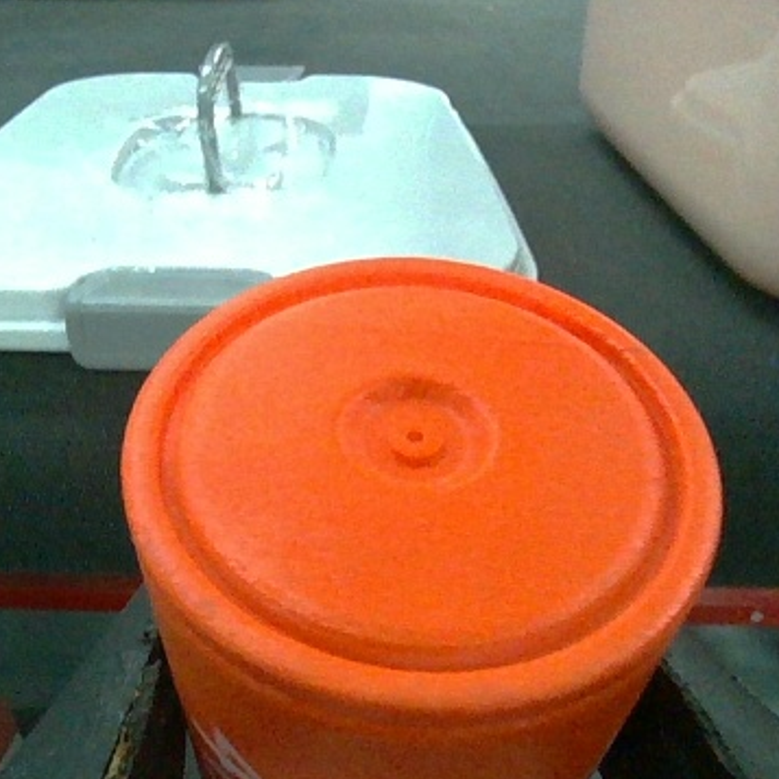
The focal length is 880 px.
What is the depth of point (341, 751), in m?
0.062
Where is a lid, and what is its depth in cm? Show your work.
Pixel: (420, 465)
Edge pixels: (125, 462), (714, 469)
Size in pixels = √((714 - 125)² + (469 - 462)²) = 589 px
True size ≈ 4.6 cm
Distance = focal length · true size / size in pixels = 880 · 4.6 / 589 = 6.9 cm
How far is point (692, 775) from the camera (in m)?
0.071
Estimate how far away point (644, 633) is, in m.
0.060
